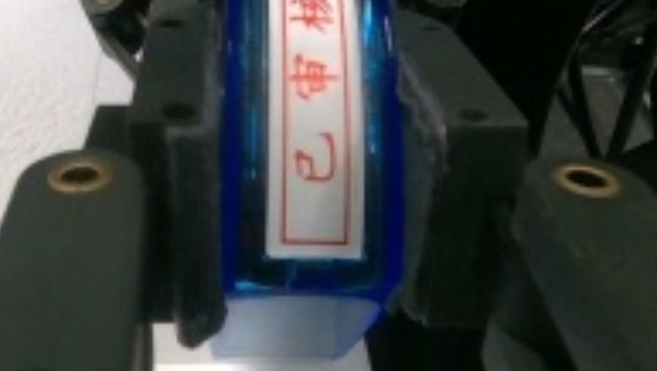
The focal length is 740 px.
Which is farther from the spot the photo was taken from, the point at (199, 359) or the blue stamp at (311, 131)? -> Farther: the point at (199, 359)
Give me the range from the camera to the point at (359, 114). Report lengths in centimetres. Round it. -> Approximately 11 centimetres.
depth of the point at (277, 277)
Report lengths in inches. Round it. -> It's 4 inches away.
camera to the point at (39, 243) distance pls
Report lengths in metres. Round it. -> It's about 0.07 metres away.
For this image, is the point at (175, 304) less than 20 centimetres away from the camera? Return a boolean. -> true
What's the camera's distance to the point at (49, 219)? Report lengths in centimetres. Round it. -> Around 7 centimetres.
